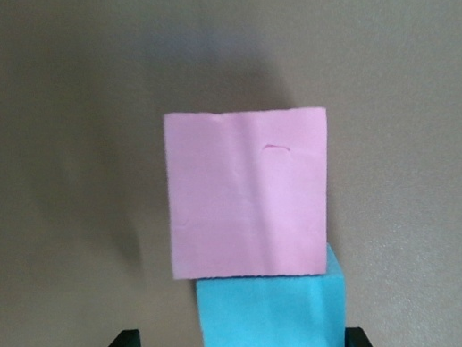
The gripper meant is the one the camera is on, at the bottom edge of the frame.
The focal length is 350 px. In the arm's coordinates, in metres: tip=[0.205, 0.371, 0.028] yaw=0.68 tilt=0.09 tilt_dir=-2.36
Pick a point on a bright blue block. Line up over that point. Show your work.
Bright blue block: pixel (273, 330)
Where the gripper would land: (243, 333)
Error right in the image ≈ 0.016 m
Error up in the image ≈ 0.013 m
Image right, in the arm's axes = (cos(yaw), sin(yaw)) = (cos(0.68), sin(0.68)) = (0.778, 0.629)
Image up, in the arm's axes = (-sin(yaw), cos(yaw)) = (-0.629, 0.778)
Move = error right × image right + error up × image up = 0.016 × (0.778, 0.629) + 0.013 × (-0.629, 0.778) = (0.004, 0.020) m
New position = tip + move = (0.205, 0.371) + (0.004, 0.020) = (0.209, 0.391) m
Distance to move = √(0.004² + 0.020²) = 0.02040 m
Lined up to begin with (within 0.02 m)? 0.02040 ≥ 0.02, so no
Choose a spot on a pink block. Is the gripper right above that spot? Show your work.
Pink block: pixel (247, 170)
Where the gripper would land: (243, 333)
Error right in the image ≈ 0.007 m
Error up in the image ≈ 0.077 m
Image right, in the arm's axes = (cos(yaw), sin(yaw)) = (cos(0.68), sin(0.68)) = (0.778, 0.629)
Image up, in the arm's axes = (-sin(yaw), cos(yaw)) = (-0.629, 0.778)
Move = error right × image right + error up × image up = 0.007 × (0.778, 0.629) + 0.077 × (-0.629, 0.778) = (-0.043, 0.064) m
New position = tip + move = (0.205, 0.371) + (-0.043, 0.064) = (0.162, 0.435) m
Distance to move = √((-0.043)² + 0.064²) = 0.077 m
Lined up (within 0.02 m)? 0.077 ≥ 0.02, so no
